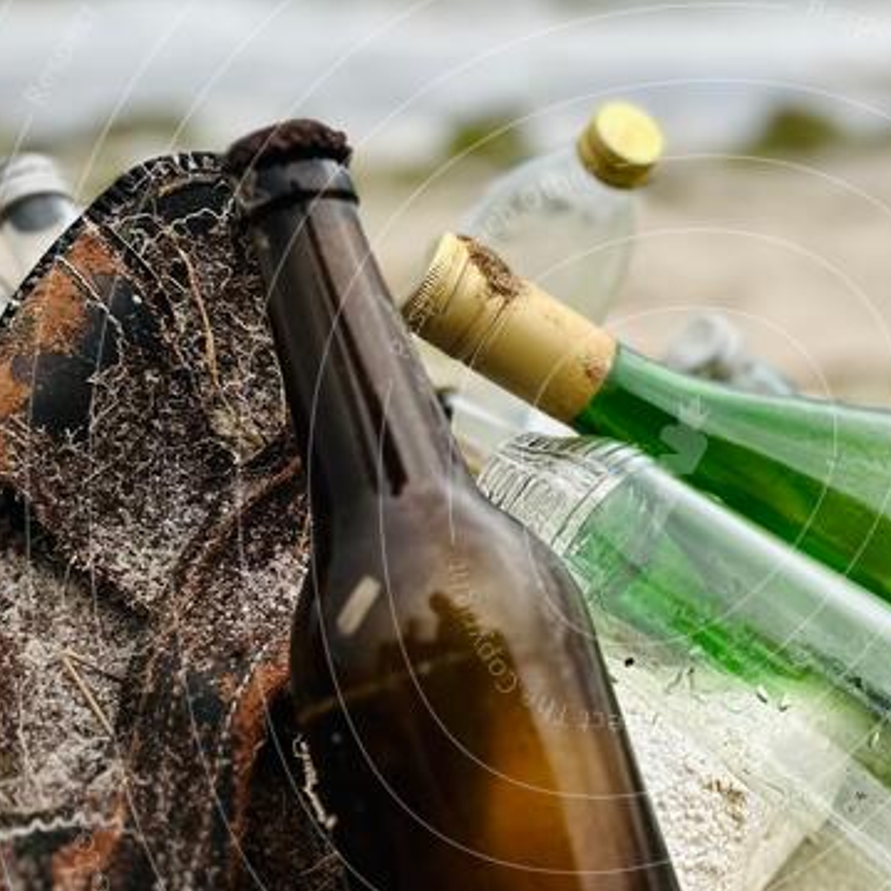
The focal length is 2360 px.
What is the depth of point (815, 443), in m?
0.647
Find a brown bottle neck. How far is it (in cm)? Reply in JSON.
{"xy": [346, 356], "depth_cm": 47.7}
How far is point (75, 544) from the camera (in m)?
0.505
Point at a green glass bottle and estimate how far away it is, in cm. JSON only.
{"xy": [855, 505], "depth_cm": 64.2}
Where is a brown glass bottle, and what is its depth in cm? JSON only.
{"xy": [497, 847], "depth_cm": 45.5}
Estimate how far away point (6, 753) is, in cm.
48.1
